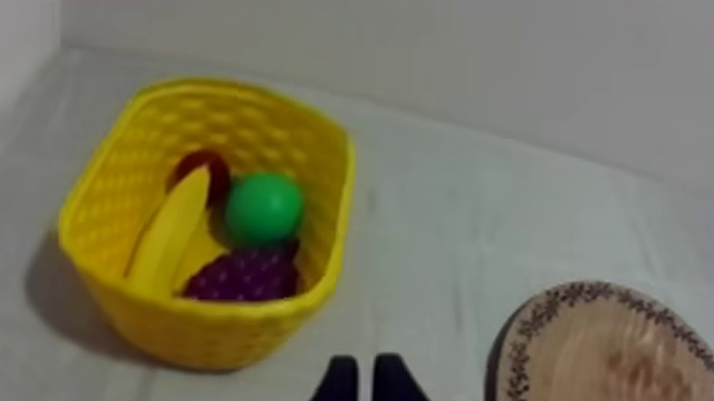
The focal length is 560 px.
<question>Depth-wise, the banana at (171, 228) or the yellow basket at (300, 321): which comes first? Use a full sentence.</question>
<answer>Of the banana at (171, 228) and the yellow basket at (300, 321), the lower depth value goes to the yellow basket.</answer>
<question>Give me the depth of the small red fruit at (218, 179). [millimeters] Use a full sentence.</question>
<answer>The small red fruit at (218, 179) has a depth from the camera of 475 mm.</answer>
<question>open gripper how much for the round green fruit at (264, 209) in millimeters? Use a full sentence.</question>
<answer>To fit around the round green fruit at (264, 209), the fingers should spread 62 mm.</answer>
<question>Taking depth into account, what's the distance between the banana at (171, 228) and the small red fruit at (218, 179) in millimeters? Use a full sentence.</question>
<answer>The distance of the banana at (171, 228) from the small red fruit at (218, 179) is about 73 mm.</answer>
